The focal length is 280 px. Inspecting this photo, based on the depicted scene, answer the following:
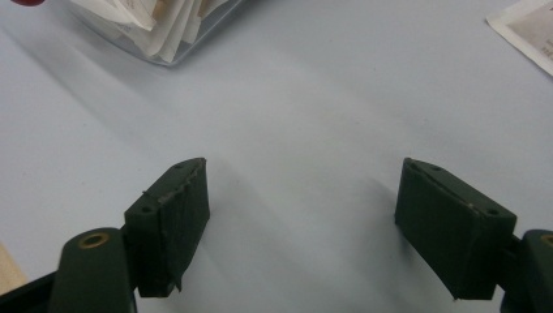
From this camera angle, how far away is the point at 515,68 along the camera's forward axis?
137mm

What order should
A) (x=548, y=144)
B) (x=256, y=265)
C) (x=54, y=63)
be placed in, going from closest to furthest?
(x=256, y=265) < (x=548, y=144) < (x=54, y=63)

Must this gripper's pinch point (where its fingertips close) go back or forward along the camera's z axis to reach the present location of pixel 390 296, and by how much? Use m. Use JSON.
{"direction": "back", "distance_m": 0.019}

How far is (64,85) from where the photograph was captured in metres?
0.133

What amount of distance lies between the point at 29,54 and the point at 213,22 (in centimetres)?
9.5

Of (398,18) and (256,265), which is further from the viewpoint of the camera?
(398,18)

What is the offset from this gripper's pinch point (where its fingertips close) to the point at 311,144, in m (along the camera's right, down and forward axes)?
(0.006, -0.012, 0.006)

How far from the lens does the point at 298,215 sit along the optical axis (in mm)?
106

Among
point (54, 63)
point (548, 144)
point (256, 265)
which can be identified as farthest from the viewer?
point (54, 63)

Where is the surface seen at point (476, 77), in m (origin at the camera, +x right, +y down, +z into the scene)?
(0.096, -0.038, 0.134)

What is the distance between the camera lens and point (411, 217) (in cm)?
8.1

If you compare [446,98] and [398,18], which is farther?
[398,18]

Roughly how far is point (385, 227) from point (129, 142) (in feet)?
0.355

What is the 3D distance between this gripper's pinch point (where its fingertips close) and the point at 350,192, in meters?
0.021

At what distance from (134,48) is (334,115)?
103mm

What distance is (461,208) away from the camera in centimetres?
6.4

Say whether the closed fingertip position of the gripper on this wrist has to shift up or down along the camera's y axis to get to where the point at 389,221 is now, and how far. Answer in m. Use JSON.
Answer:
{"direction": "down", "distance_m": 0.018}

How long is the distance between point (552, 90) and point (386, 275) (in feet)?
0.394

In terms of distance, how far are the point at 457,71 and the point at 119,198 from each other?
6.35 inches

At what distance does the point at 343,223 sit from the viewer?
0.105 metres

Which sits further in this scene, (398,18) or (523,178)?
(398,18)

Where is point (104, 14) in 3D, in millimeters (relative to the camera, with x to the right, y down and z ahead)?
(-72, -59, 118)

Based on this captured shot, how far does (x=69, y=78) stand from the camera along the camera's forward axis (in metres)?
0.135

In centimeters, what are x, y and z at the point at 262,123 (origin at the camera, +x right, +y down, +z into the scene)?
(-0.6, -1.4, 12.4)

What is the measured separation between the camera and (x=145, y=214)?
0.199 ft

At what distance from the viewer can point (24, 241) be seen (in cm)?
10.2

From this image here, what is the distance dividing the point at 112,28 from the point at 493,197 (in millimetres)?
184
